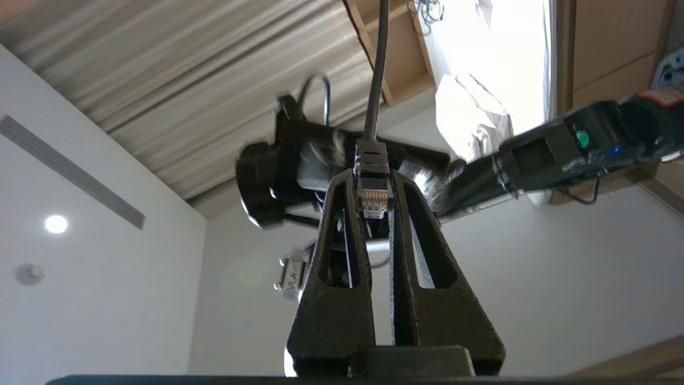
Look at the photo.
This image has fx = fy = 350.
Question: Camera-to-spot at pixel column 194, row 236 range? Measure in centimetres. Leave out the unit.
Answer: 286

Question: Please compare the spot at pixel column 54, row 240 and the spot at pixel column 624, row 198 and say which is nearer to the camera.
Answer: spot at pixel column 624, row 198

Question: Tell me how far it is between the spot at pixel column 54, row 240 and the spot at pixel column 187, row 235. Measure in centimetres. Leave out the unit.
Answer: 100

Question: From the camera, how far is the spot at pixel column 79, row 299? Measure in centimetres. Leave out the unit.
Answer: 185

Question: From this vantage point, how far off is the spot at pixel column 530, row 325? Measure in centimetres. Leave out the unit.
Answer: 146

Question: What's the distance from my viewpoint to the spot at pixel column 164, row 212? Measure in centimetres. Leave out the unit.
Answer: 268

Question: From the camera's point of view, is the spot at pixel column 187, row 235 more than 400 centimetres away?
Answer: No.

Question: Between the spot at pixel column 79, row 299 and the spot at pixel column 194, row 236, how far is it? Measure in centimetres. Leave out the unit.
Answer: 105

